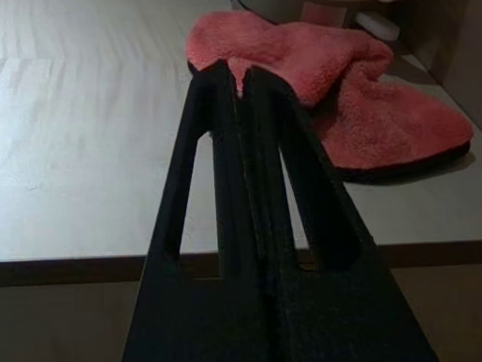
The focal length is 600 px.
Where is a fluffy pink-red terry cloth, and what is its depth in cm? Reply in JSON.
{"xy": [391, 130], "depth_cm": 39.3}
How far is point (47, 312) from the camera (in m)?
0.322
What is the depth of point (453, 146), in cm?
40.4
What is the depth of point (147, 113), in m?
0.420
